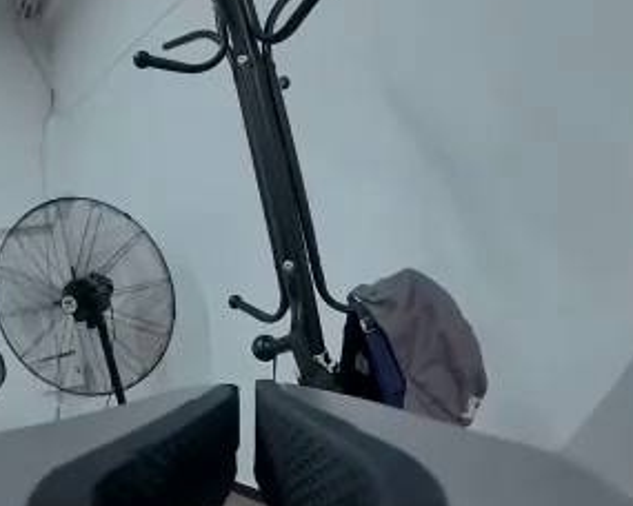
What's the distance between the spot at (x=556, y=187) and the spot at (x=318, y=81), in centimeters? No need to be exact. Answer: The distance is about 67 cm.
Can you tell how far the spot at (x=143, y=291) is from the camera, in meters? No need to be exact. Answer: Depth: 1.23 m.
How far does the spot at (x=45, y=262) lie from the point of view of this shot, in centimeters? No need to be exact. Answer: It's roughly 103 cm from the lens.
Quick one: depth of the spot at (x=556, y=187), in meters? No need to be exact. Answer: Close to 0.71 m.
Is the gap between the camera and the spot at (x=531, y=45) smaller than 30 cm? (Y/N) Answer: N
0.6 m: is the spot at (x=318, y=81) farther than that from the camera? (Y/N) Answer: Y
